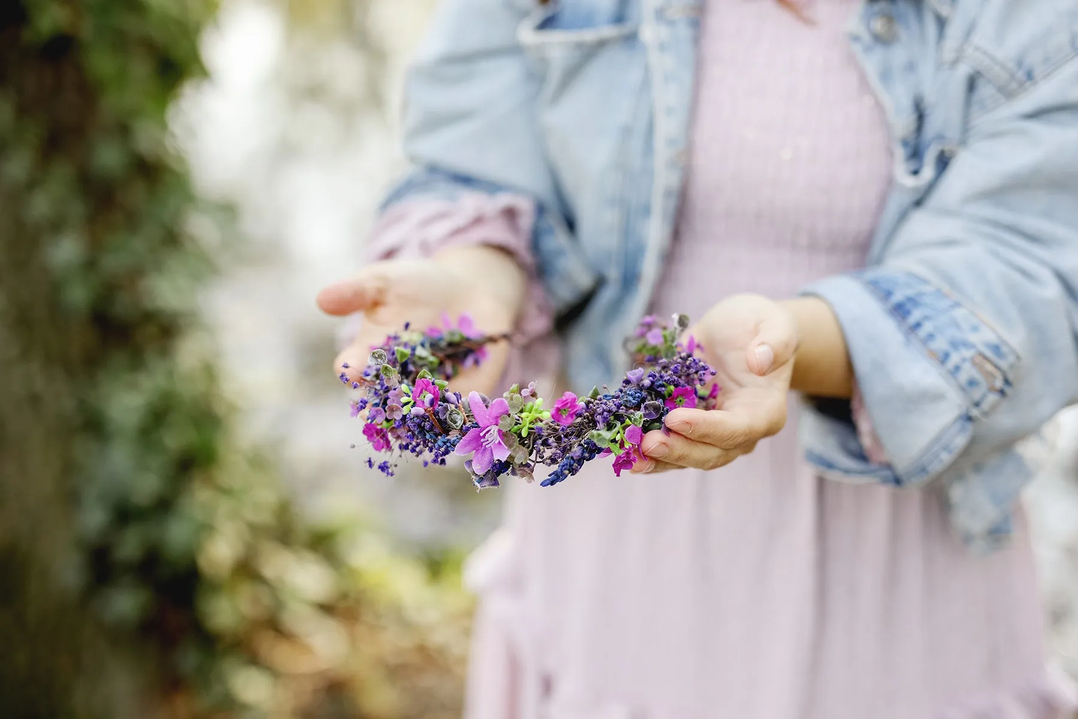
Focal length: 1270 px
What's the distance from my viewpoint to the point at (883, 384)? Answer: approx. 72.0 centimeters
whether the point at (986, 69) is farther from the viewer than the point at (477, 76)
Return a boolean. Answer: false
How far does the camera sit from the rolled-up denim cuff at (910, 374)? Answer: approx. 71.4 centimeters
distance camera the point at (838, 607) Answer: approx. 81.2 centimeters
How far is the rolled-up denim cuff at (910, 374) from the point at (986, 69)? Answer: approx. 18.9 centimeters
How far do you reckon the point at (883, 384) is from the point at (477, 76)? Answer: approx. 34.4 centimeters
